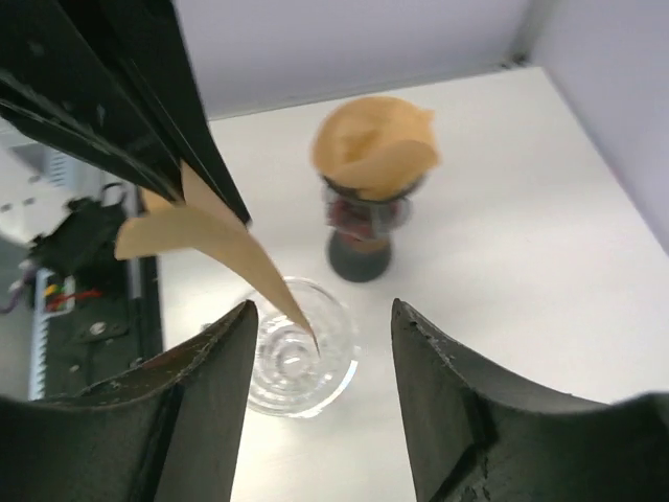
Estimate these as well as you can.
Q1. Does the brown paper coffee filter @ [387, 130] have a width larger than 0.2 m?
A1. nope

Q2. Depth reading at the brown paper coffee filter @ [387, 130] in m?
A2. 0.408

